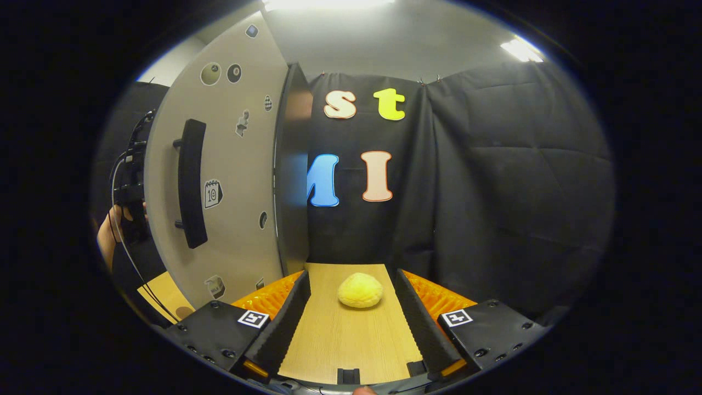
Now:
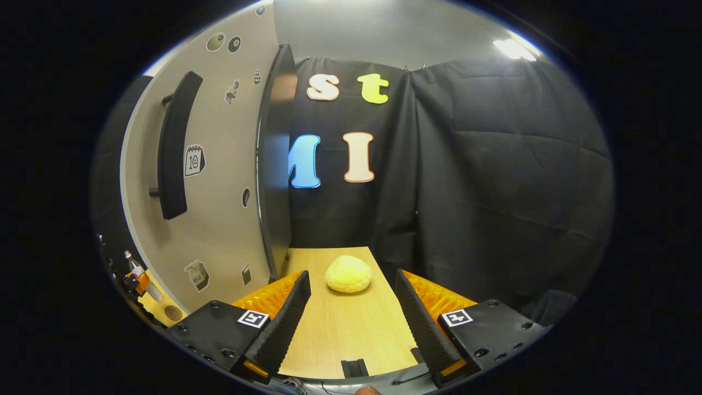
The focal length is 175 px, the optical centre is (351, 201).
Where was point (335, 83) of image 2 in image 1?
[352, 100]
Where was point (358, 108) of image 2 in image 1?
[375, 126]
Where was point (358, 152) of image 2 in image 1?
[376, 171]
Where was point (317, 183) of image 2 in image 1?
[335, 202]
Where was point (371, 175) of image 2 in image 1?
[389, 194]
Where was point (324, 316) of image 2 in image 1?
[331, 328]
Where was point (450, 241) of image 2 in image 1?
[466, 259]
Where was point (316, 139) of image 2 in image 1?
[334, 159]
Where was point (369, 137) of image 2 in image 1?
[387, 156]
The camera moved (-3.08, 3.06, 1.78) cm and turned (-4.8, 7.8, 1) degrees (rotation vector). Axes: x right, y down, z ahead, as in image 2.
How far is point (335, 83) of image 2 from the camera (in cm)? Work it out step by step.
In image 1: (352, 100)
Lens distortion: too large to triangulate
Estimated depth ~ 86.1 cm
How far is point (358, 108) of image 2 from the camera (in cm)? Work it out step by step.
In image 1: (375, 126)
Lens distortion: too large to triangulate
Estimated depth ~ 90.6 cm
